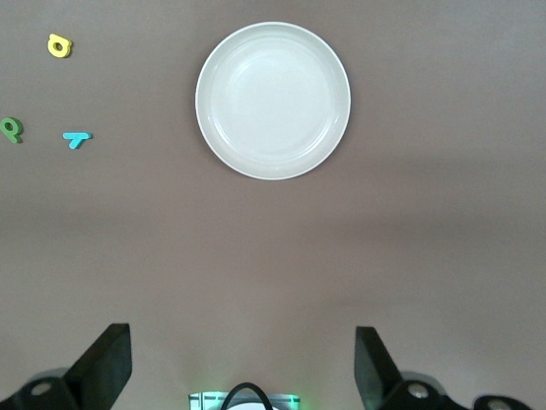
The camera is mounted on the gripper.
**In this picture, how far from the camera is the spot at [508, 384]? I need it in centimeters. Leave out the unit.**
67.7

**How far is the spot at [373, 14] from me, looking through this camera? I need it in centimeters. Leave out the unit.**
47.0

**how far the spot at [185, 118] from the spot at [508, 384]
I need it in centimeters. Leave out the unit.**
70.8

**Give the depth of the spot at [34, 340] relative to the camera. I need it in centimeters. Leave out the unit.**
63.9

